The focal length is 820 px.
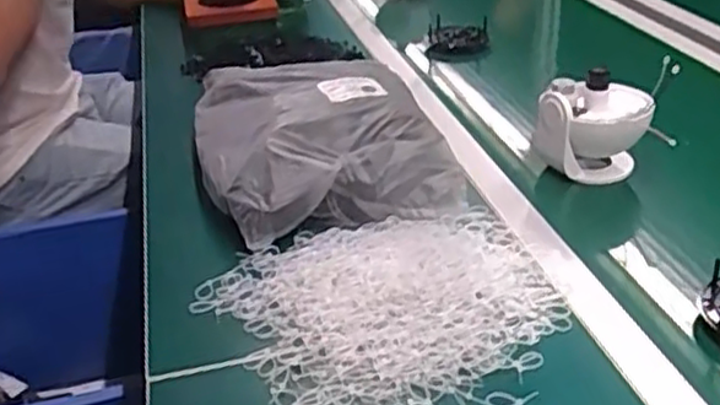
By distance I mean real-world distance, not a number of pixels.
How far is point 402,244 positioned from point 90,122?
82.3 cm

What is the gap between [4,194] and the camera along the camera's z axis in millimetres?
1288

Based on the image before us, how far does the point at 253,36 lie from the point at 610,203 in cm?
67.0

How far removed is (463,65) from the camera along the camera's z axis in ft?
4.066

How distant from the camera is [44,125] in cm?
134.2

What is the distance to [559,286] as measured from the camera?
0.703 meters

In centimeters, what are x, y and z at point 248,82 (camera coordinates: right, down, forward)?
(-13.3, -14.2, 96.9)

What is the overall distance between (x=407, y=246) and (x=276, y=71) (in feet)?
1.213

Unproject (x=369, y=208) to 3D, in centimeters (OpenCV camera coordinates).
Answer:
(1.0, 0.5, 79.6)

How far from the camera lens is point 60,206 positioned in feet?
4.354

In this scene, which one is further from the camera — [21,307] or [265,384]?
[21,307]

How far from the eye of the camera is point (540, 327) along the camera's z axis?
65.2 cm

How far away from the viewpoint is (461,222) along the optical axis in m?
0.789

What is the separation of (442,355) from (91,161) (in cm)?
86.8

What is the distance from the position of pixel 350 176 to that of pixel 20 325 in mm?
751

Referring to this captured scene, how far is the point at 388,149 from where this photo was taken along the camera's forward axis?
2.746 ft

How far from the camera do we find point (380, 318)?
2.164 ft

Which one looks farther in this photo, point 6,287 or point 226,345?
point 6,287

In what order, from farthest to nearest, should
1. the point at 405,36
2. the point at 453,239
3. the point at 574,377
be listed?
the point at 405,36
the point at 453,239
the point at 574,377

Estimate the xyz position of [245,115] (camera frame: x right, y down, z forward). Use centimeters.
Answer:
(-12.6, -9.6, 90.3)

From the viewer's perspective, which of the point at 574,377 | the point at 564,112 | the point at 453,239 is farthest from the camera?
the point at 564,112

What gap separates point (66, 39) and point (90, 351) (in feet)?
1.702

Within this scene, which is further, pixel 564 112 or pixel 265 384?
pixel 564 112
